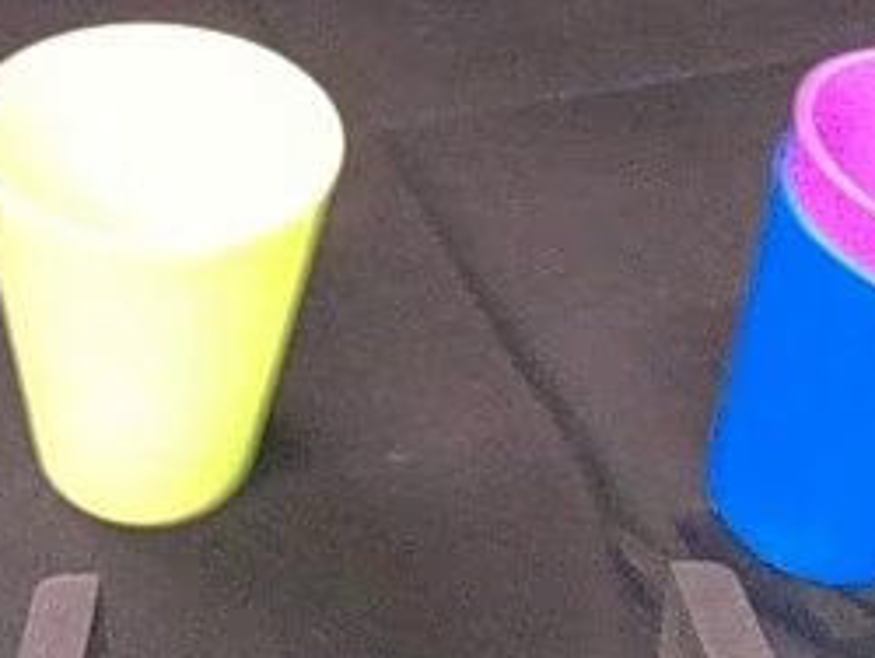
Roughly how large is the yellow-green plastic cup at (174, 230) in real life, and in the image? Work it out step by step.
Physical span ≈ 9.2 cm
Endpoints: (124, 26), (237, 485)
Apparent span = √((237 − 124)² + (485 − 26)²) = 473 px
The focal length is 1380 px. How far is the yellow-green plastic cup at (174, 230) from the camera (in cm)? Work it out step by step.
Depth = focal length × physical span ÷ apparent span = 1380 × 9.2 ÷ 473 = 26.8 cm
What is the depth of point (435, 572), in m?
0.268
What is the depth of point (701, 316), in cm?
33.2
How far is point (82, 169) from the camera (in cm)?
26.0
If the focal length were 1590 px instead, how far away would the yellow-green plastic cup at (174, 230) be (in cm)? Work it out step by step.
Depth = focal length × physical span ÷ apparent span = 1590 × 9.2 ÷ 473 = 30.9 cm
